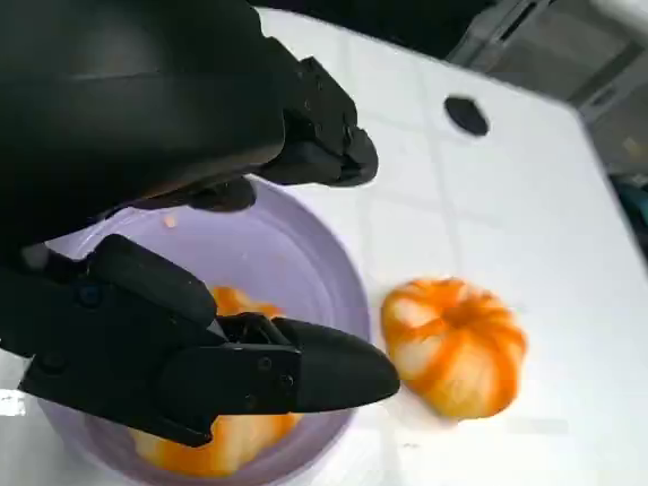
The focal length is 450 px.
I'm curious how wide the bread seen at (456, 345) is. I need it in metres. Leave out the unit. 0.095
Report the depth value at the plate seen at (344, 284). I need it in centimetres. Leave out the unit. 29.6
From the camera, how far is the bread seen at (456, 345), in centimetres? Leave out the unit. 28.0
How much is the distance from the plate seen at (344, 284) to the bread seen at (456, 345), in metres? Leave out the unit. 0.080
